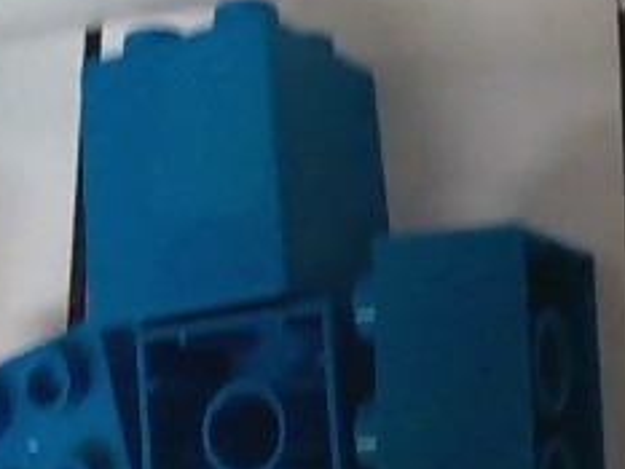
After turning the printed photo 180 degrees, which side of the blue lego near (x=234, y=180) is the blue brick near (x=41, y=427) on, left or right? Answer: right
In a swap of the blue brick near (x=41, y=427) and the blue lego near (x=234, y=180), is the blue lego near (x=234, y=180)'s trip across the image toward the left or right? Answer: left
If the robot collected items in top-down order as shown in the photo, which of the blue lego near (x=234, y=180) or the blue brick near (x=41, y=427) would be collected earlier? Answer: the blue lego
